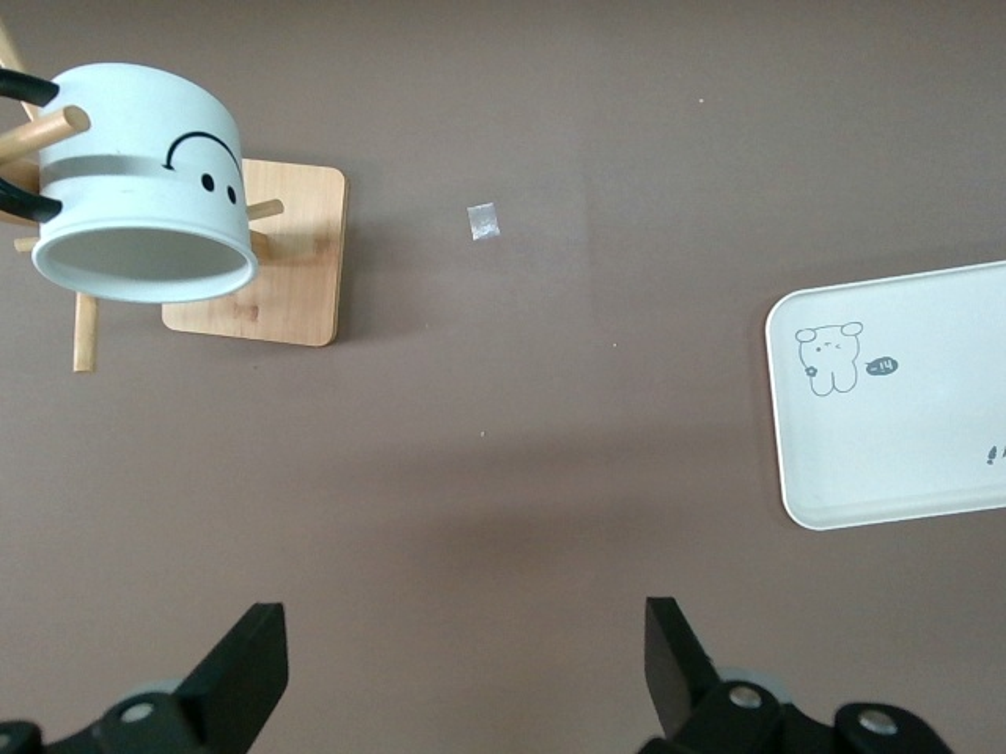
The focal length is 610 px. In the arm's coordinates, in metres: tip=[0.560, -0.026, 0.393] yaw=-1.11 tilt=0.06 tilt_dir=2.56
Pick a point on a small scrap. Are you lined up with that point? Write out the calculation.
Small scrap: at (484, 225)
Going straight down, the gripper lands at: (521, 399)
Error right in the picture ≈ -0.029 m
Error up in the picture ≈ 0.157 m
Picture right, in the arm's axes = (cos(yaw), sin(yaw)) = (cos(-1.11), sin(-1.11)) = (0.445, -0.896)
Picture up, in the arm's axes = (-sin(yaw), cos(yaw)) = (0.896, 0.445)
Move = error right × picture right + error up × picture up = -0.029 × (0.445, -0.896) + 0.157 × (0.896, 0.445) = (0.128, 0.096) m
New position = tip + move = (0.560, -0.026) + (0.128, 0.096) = (0.688, 0.070) m
Length of the move = √(0.128² + 0.096²) = 0.160 m
Lined up (within 0.02 m)? 0.160 ≥ 0.02, so no
